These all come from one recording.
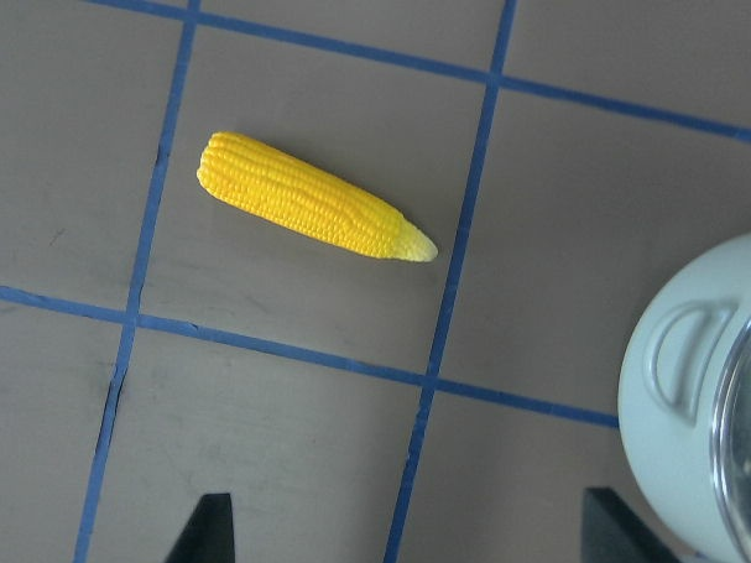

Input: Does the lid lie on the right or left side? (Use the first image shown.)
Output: Right.
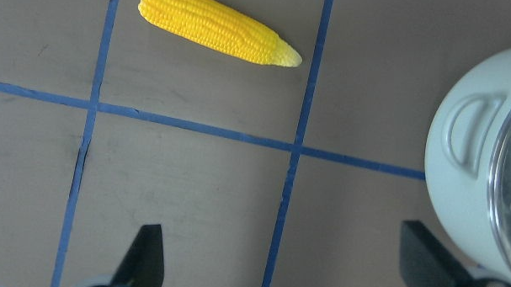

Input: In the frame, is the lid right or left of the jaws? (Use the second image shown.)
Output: Right.
